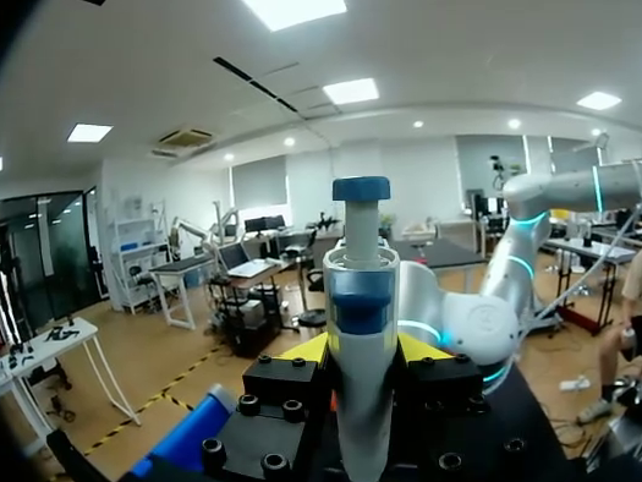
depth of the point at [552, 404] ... 82 cm.
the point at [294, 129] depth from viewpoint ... 385 cm.
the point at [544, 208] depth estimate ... 41 cm.
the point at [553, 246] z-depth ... 177 cm.
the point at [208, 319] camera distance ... 305 cm.
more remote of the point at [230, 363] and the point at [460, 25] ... The point at [230, 363].
